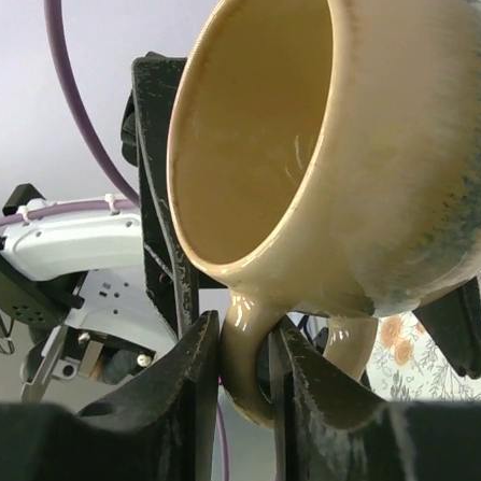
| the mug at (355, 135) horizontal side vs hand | right |
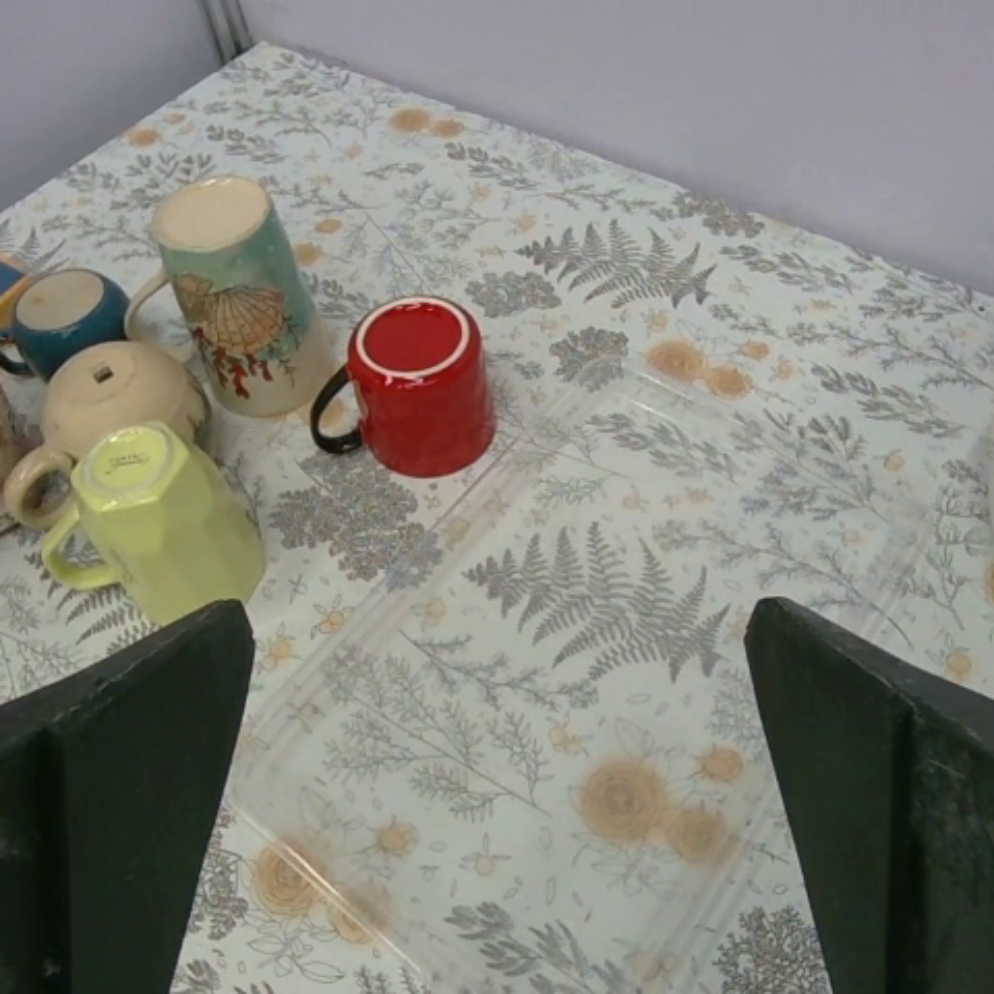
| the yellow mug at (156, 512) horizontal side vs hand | left |
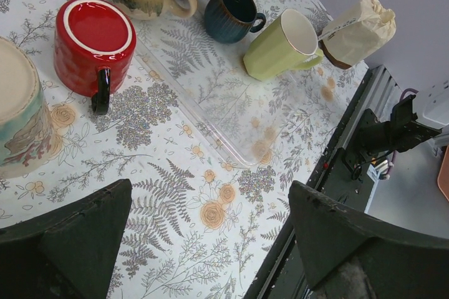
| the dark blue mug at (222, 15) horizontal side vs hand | right |
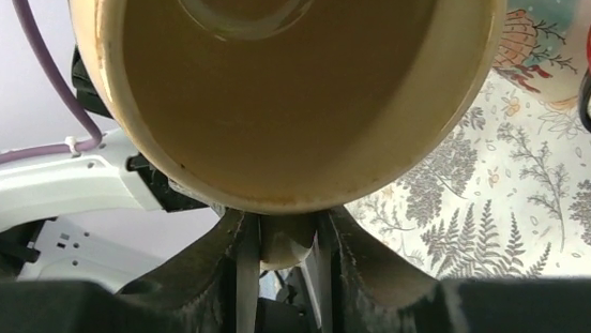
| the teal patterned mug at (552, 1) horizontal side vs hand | right |
